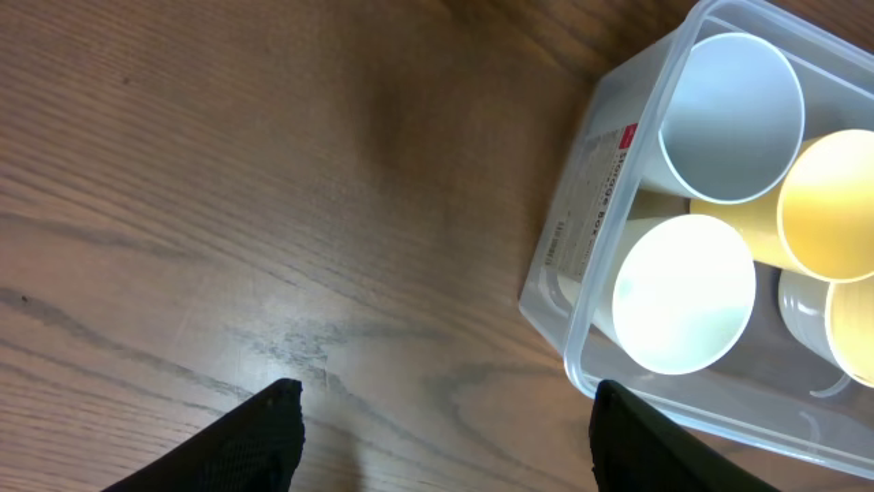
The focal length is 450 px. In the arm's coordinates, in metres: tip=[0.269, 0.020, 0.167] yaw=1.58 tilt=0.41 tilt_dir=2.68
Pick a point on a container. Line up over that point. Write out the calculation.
Container: at (772, 398)
Where the gripper would land: (380, 275)
Gap right in the image ≈ 0.289 m
Gap up in the image ≈ -0.097 m
Image right, in the arm's axes = (cos(yaw), sin(yaw)) = (cos(1.58), sin(1.58)) = (-0.009, 1.000)
Image up, in the arm's axes = (-sin(yaw), cos(yaw)) = (-1.000, -0.009)
Move = gap right × image right + gap up × image up = 0.289 × (-0.009, 1.000) + (-0.097) × (-1.000, -0.009) = (0.094, 0.290) m
New position = tip + move = (0.269, 0.020) + (0.094, 0.290) = (0.363, 0.310) m
Length of the move = √(0.094² + 0.290²) = 0.305 m
Lined up before moving (within 0.02 m)? 0.305 ≥ 0.02, so no
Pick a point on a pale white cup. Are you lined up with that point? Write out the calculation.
Pale white cup: at (678, 295)
Where the gripper would land: (380, 275)
Gap right in the image ≈ 0.136 m
Gap up in the image ≈ 0.001 m
Image right, in the arm's axes = (cos(yaw), sin(yaw)) = (cos(1.58), sin(1.58)) = (-0.009, 1.000)
Image up, in the arm's axes = (-sin(yaw), cos(yaw)) = (-1.000, -0.009)
Move = gap right × image right + gap up × image up = 0.136 × (-0.009, 1.000) + 0.001 × (-1.000, -0.009) = (-0.002, 0.136) m
New position = tip + move = (0.269, 0.020) + (-0.002, 0.136) = (0.267, 0.156) m
Length of the move = √((-0.002)² + 0.136²) = 0.136 m
Lined up (within 0.02 m)? 0.136 ≥ 0.02, so no
